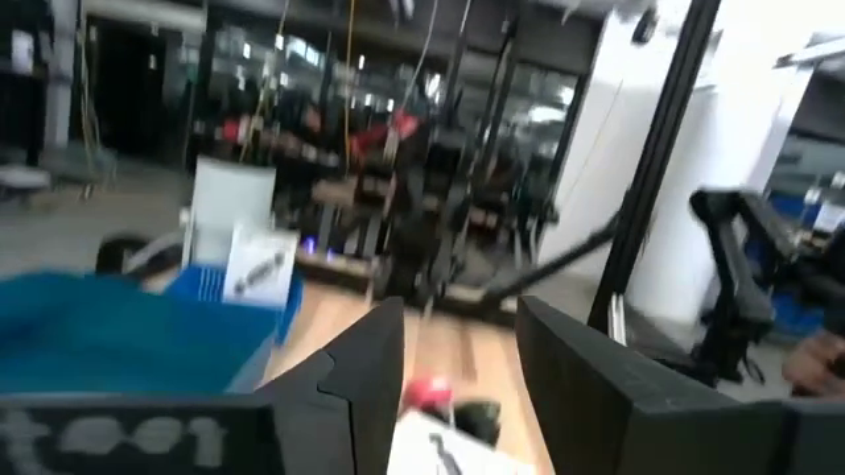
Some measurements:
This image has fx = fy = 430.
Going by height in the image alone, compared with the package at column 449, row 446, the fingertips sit higher.
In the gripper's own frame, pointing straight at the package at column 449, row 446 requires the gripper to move down.
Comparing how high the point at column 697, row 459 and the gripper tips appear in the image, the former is lower.
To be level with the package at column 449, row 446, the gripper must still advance 7 inches.
